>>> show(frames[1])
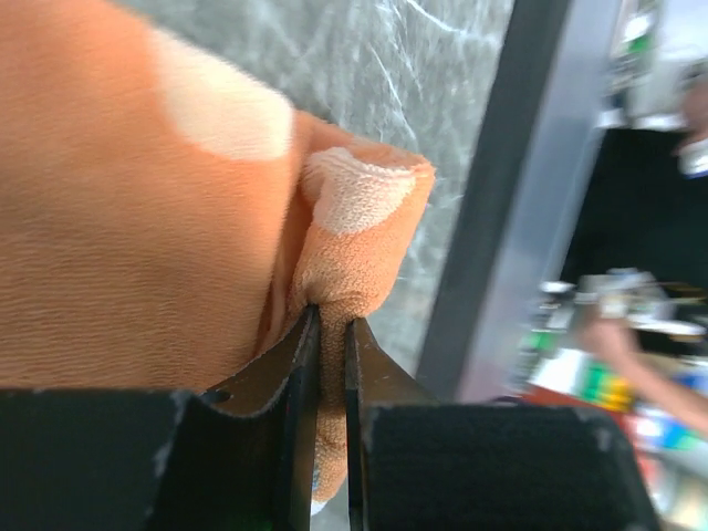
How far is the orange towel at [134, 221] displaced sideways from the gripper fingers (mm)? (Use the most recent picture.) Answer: left by 41
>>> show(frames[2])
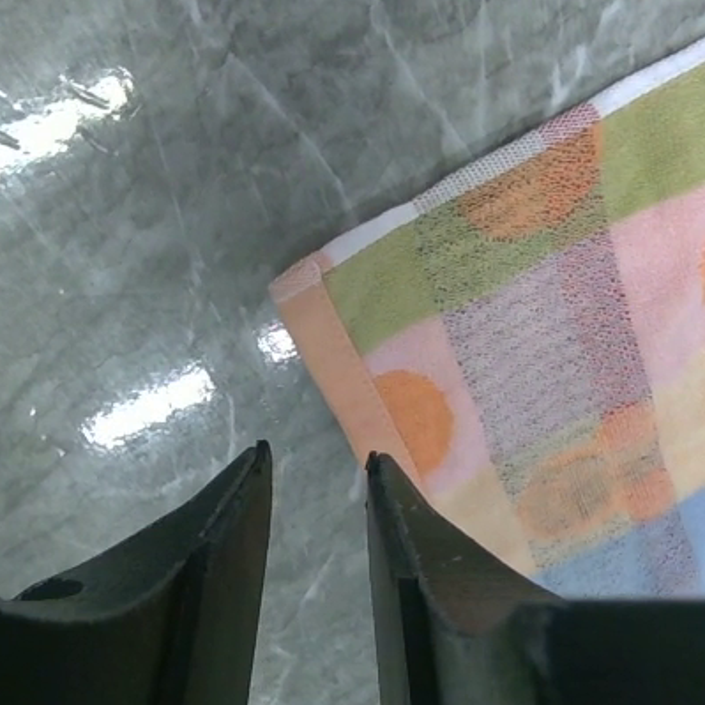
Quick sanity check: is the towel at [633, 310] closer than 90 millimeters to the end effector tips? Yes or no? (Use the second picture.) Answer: no
